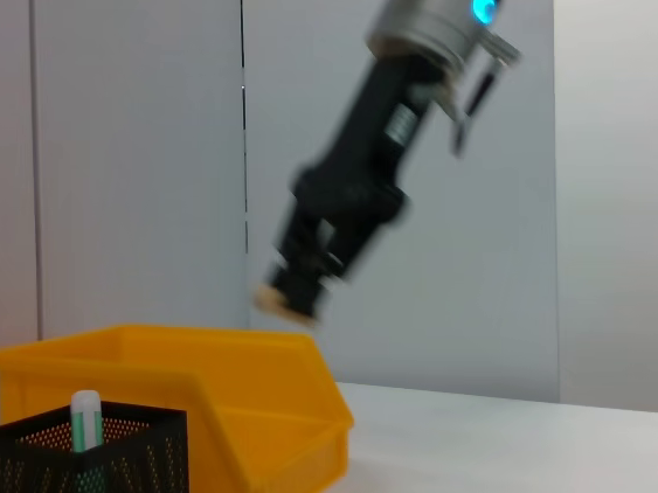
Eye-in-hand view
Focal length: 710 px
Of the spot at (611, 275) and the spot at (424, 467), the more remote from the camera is the spot at (611, 275).
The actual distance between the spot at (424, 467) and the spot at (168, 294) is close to three hundred forty-one millimetres.
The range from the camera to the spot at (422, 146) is eight hundred seventy millimetres.
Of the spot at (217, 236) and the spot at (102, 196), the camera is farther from the spot at (217, 236).
